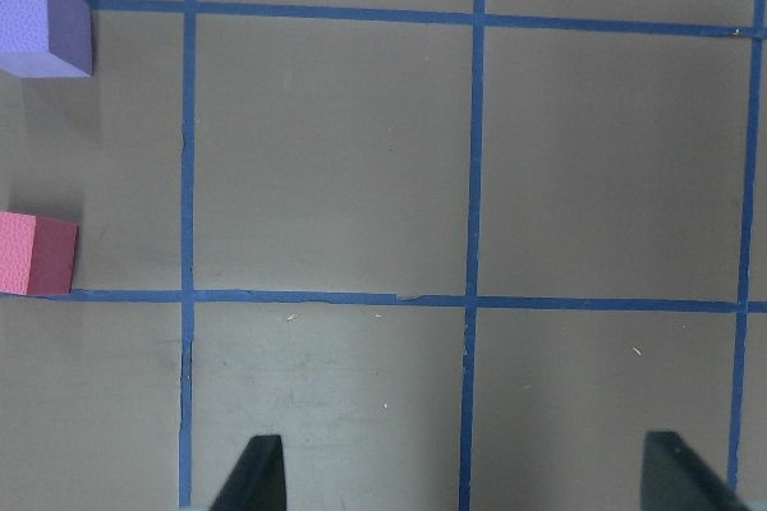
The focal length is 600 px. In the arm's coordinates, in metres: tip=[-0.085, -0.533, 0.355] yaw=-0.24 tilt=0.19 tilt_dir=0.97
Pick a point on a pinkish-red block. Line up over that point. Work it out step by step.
Pinkish-red block: pixel (38, 245)
Where the gripper would land: (414, 336)
Error right in the image ~ -0.282 m
Error up in the image ~ 0.076 m
Image right, in the arm's axes = (cos(yaw), sin(yaw)) = (cos(-0.24), sin(-0.24)) = (0.971, -0.238)
Image up, in the arm's axes = (-sin(yaw), cos(yaw)) = (0.238, 0.971)
Move = error right * image right + error up * image up = -0.282 * (0.971, -0.238) + 0.076 * (0.238, 0.971) = (-0.256, 0.141) m
Goal = tip + move = (-0.085, -0.533) + (-0.256, 0.141) = (-0.341, -0.392) m
Length of the move = sqrt((-0.256)**2 + 0.141**2) = 0.292 m
Lined up to begin with (within 0.02 m)? 0.292 >= 0.02, so no
